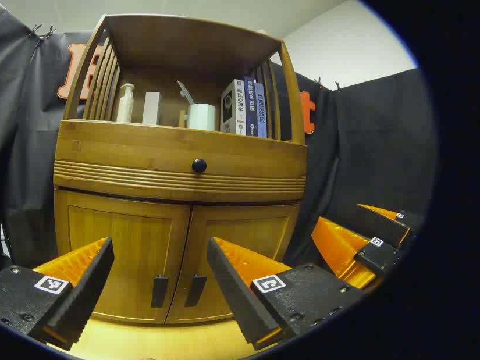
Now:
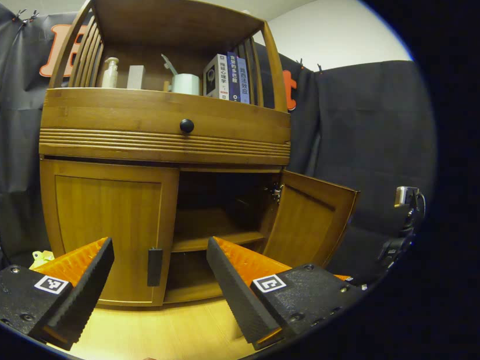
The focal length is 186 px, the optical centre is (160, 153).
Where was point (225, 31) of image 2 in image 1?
[242, 54]
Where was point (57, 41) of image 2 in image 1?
[73, 61]
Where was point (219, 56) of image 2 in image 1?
[235, 82]
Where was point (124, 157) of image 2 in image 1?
[135, 193]
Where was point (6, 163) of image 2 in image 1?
[22, 181]
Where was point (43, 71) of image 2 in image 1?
[60, 92]
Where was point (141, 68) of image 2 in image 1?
[157, 95]
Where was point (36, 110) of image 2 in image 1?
[54, 132]
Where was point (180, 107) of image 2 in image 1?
[193, 145]
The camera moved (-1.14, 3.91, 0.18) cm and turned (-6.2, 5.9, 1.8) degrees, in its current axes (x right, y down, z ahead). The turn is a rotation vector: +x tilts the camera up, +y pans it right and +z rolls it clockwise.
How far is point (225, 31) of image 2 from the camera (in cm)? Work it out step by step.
In image 1: (242, 54)
Lens distortion: too large to triangulate
Depth ≈ 50.9 cm
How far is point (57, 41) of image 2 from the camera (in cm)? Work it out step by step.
In image 1: (73, 61)
Lens distortion: too large to triangulate
Depth ≈ 58.2 cm
